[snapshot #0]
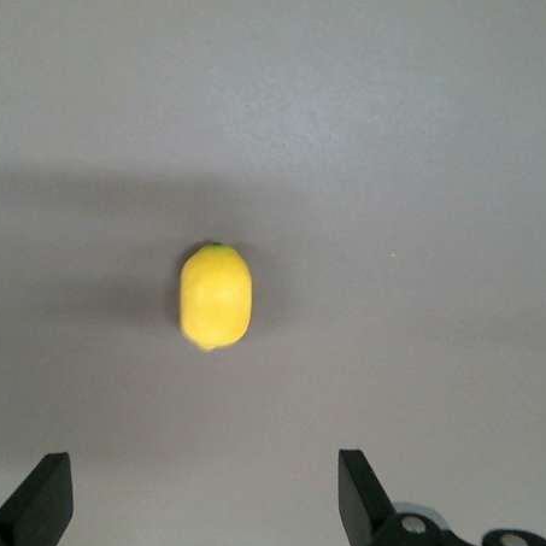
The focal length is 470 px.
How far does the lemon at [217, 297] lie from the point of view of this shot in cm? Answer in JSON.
{"result_cm": 35.9}
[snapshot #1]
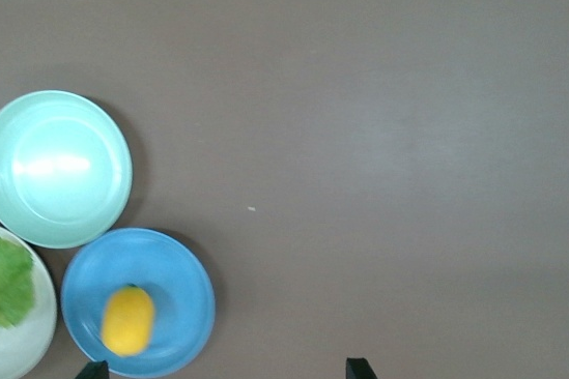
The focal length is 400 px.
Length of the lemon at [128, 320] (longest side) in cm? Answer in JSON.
{"result_cm": 8.5}
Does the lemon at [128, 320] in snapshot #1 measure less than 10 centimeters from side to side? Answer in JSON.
{"result": true}
